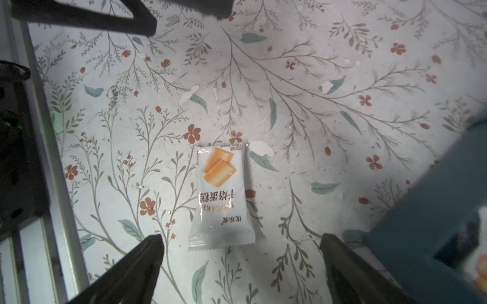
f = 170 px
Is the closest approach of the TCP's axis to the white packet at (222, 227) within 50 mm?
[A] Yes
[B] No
A
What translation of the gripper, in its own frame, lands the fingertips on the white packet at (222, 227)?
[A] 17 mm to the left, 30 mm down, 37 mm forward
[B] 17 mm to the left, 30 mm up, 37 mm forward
A
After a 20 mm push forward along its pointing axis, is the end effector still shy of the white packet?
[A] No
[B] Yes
B
